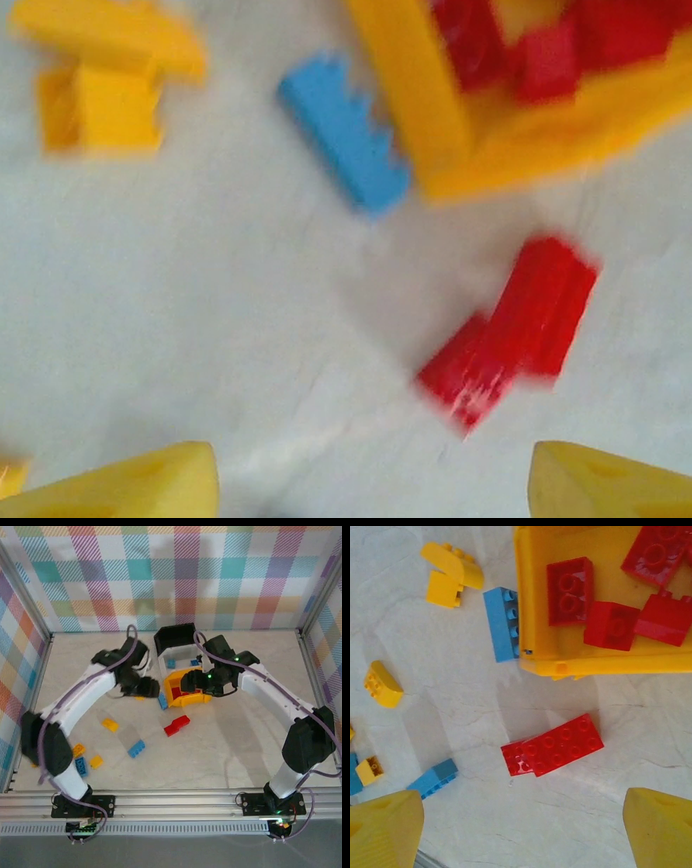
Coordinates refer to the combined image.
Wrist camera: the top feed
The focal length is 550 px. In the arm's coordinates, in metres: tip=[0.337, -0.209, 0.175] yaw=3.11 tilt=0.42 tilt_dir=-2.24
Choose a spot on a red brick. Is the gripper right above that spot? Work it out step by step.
Red brick: at (511, 330)
Spot straight below the gripper: (278, 298)
Offset right in the image ≈ 0.095 m
Offset up in the image ≈ -0.013 m
Image right, in the arm's axes = (cos(yaw), sin(yaw)) = (cos(3.11), sin(3.11)) = (-1.000, 0.032)
Image up, in the arm's axes = (-sin(yaw), cos(yaw)) = (-0.032, -1.000)
Move = offset right × image right + offset up × image up = 0.095 × (-1.000, 0.032) + (-0.013) × (-0.032, -1.000) = (-0.095, 0.016) m
New position = tip + move = (0.337, -0.209) + (-0.095, 0.016) = (0.242, -0.193) m
Distance to move = √((-0.095)² + 0.016²) = 0.096 m
Lined up (within 0.02 m)? 0.096 ≥ 0.02, so no
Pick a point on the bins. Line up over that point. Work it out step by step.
Bins: at (436, 133)
Spot straight below the gripper: (278, 298)
Offset right in the image ≈ 0.057 m
Offset up in the image ≈ 0.068 m
Image right, in the arm's axes = (cos(yaw), sin(yaw)) = (cos(3.11), sin(3.11)) = (-1.000, 0.032)
Image up, in the arm's axes = (-sin(yaw), cos(yaw)) = (-0.032, -1.000)
Move = offset right × image right + offset up × image up = 0.057 × (-1.000, 0.032) + 0.068 × (-0.032, -1.000) = (-0.059, -0.066) m
New position = tip + move = (0.337, -0.209) + (-0.059, -0.066) = (0.278, -0.275) m
Distance to move = √((-0.059)² + (-0.066)²) = 0.089 m
Already lined up (within 0.02 m)? 0.089 ≥ 0.02, so no
